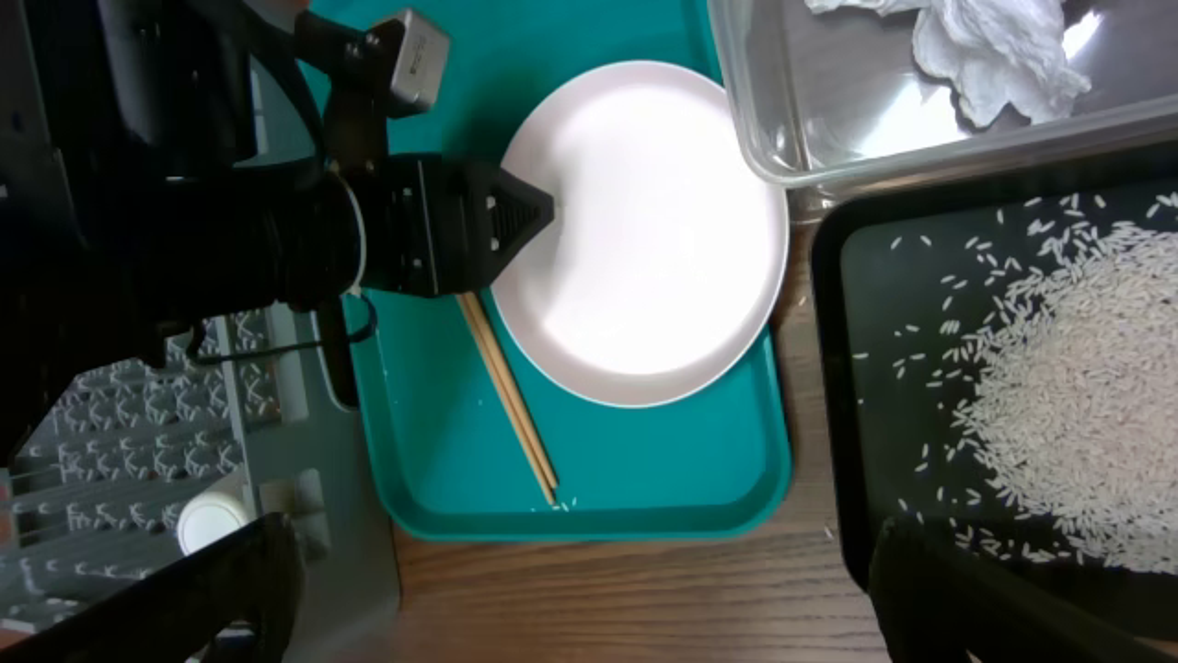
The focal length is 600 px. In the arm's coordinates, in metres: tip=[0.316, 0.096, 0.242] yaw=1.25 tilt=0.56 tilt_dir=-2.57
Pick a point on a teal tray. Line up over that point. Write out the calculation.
Teal tray: at (672, 470)
Where the gripper would land: (790, 359)
Offset right in the image ≈ -0.064 m
Offset up in the image ≈ -0.071 m
Image right, in the arm's axes = (cos(yaw), sin(yaw)) = (cos(1.25), sin(1.25)) = (0.315, 0.949)
Image up, in the arm's axes = (-sin(yaw), cos(yaw)) = (-0.949, 0.315)
Move = offset right × image right + offset up × image up = -0.064 × (0.315, 0.949) + (-0.071) × (-0.949, 0.315) = (0.047, -0.083) m
New position = tip + move = (0.316, 0.096) + (0.047, -0.083) = (0.363, 0.013) m
Length of the move = √(0.047² + (-0.083)²) = 0.095 m
Lined up to begin with (within 0.02 m)? 0.095 ≥ 0.02, so no
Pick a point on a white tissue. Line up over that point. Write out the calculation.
White tissue: at (987, 43)
Where the gripper would land: (790, 359)
Offset right in the image ≈ 0.076 m
Offset up in the image ≈ 0.134 m
Image right, in the arm's axes = (cos(yaw), sin(yaw)) = (cos(1.25), sin(1.25)) = (0.315, 0.949)
Image up, in the arm's axes = (-sin(yaw), cos(yaw)) = (-0.949, 0.315)
Move = offset right × image right + offset up × image up = 0.076 × (0.315, 0.949) + 0.134 × (-0.949, 0.315) = (-0.103, 0.114) m
New position = tip + move = (0.316, 0.096) + (-0.103, 0.114) = (0.213, 0.210) m
Length of the move = √((-0.103)² + 0.114²) = 0.154 m
Lined up to begin with (within 0.02 m)? 0.154 ≥ 0.02, so no
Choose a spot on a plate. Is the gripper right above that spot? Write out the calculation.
Plate: at (635, 293)
Where the gripper would land: (790, 359)
Offset right in the image ≈ -0.088 m
Offset up in the image ≈ 0.032 m
Image right, in the arm's axes = (cos(yaw), sin(yaw)) = (cos(1.25), sin(1.25)) = (0.315, 0.949)
Image up, in the arm's axes = (-sin(yaw), cos(yaw)) = (-0.949, 0.315)
Move = offset right × image right + offset up × image up = -0.088 × (0.315, 0.949) + 0.032 × (-0.949, 0.315) = (-0.058, -0.073) m
New position = tip + move = (0.316, 0.096) + (-0.058, -0.073) = (0.258, 0.023) m
Length of the move = √((-0.058)² + (-0.073)²) = 0.093 m
Lined up (within 0.02 m)? 0.093 ≥ 0.02, so no
